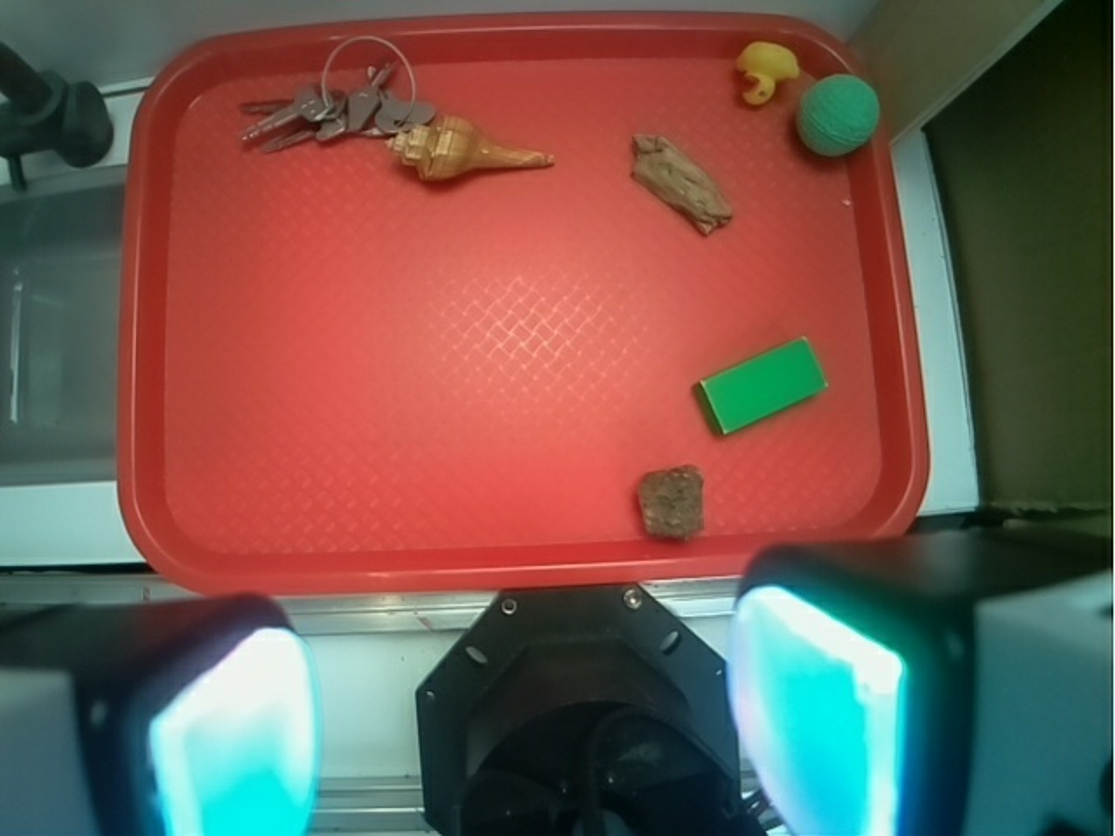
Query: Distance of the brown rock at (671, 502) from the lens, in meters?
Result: 0.260 meters
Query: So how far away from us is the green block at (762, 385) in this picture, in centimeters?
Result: 27.9 centimeters
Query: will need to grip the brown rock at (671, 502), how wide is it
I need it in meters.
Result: 0.029 meters
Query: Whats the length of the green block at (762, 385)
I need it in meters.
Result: 0.063 meters
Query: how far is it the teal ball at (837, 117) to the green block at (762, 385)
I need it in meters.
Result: 0.143 meters
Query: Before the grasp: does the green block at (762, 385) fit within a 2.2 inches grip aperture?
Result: Yep
